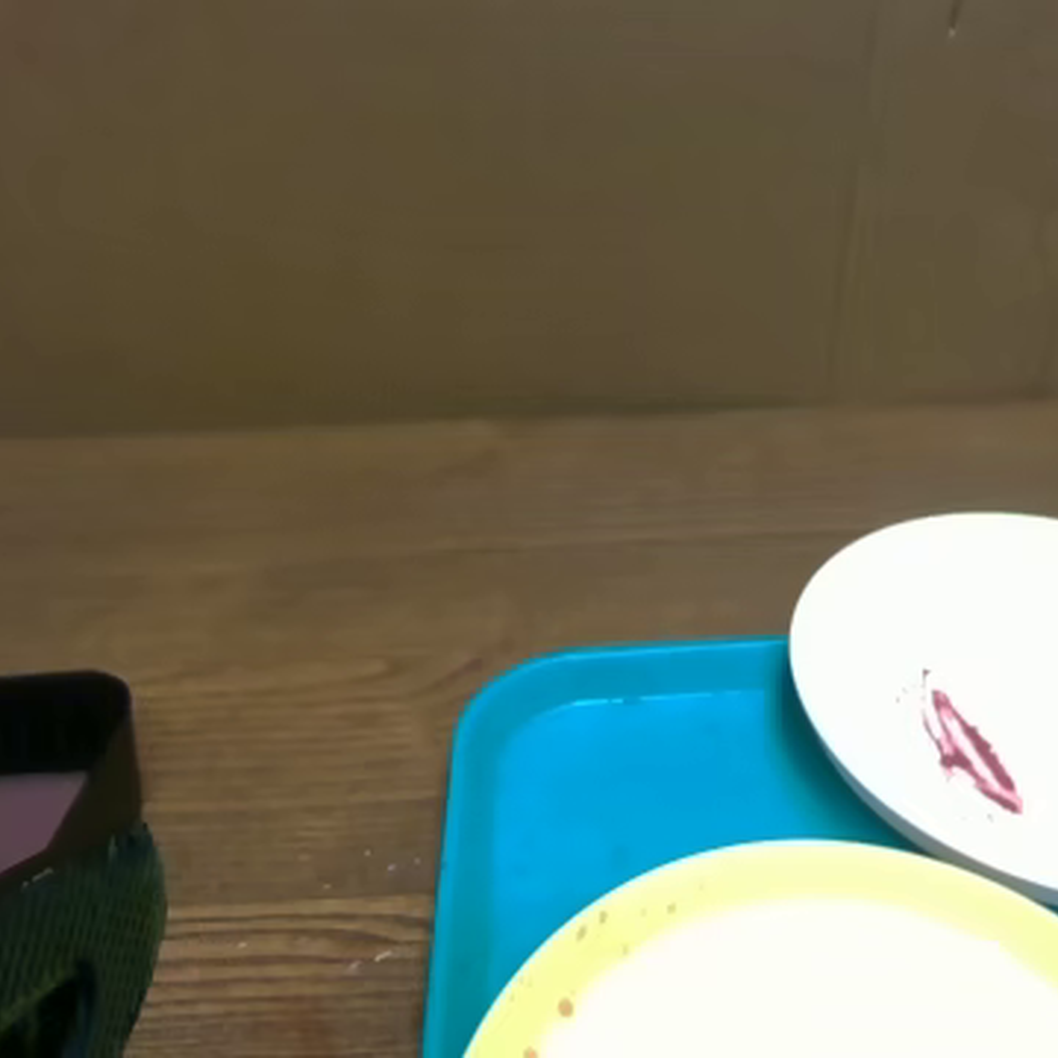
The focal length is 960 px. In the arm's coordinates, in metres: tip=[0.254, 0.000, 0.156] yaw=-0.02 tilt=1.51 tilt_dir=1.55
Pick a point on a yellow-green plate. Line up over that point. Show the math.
Yellow-green plate: at (777, 950)
Where the gripper would land: below the picture
Offset right in the picture ≈ 0.042 m
Offset up in the picture ≈ 0.108 m
Picture right, in the arm's axes = (cos(yaw), sin(yaw)) = (cos(-0.02), sin(-0.02)) = (1.000, -0.020)
Picture up, in the arm's axes = (-sin(yaw), cos(yaw)) = (0.020, 1.000)
Move = offset right × picture right + offset up × picture up = 0.042 × (1.000, -0.020) + 0.108 × (0.020, 1.000) = (0.044, 0.107) m
Goal = tip + move = (0.254, 0.000) + (0.044, 0.107) = (0.298, 0.107) m
Distance to move = √(0.044² + 0.107²) = 0.116 m
Lined up to begin with (within 0.02 m)? 0.116 ≥ 0.02, so no
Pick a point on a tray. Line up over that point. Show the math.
Tray: at (639, 759)
Where the gripper would land: below the picture
Offset right in the picture ≈ 0.003 m
Offset up in the picture ≈ 0.188 m
Picture right, in the arm's axes = (cos(yaw), sin(yaw)) = (cos(-0.02), sin(-0.02)) = (1.000, -0.020)
Picture up, in the arm's axes = (-sin(yaw), cos(yaw)) = (0.020, 1.000)
Move = offset right × picture right + offset up × picture up = 0.003 × (1.000, -0.020) + 0.188 × (0.020, 1.000) = (0.007, 0.188) m
Goal = tip + move = (0.254, 0.000) + (0.007, 0.188) = (0.261, 0.188) m
Distance to move = √(0.007² + 0.188²) = 0.188 m
Lined up to begin with (within 0.02 m)? 0.188 ≥ 0.02, so no
